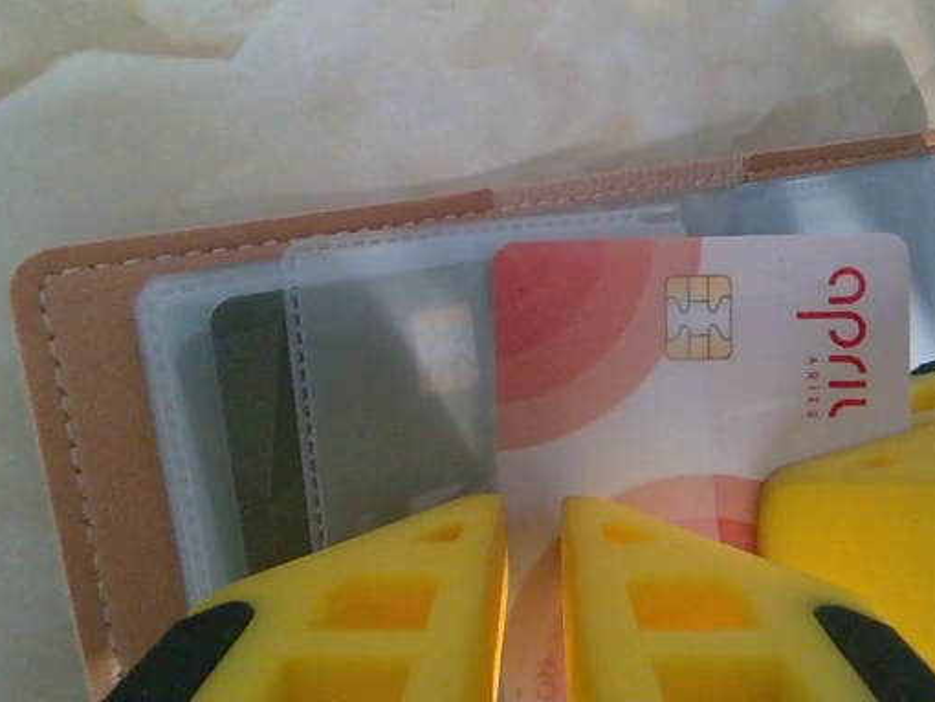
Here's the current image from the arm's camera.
Operator: displacement to the card holder at pixel [79, 409], fingertip origin, gripper axes
Measure in centimeters. No need to be exact.
Robot: It's 5 cm to the left, 2 cm up and 0 cm back.
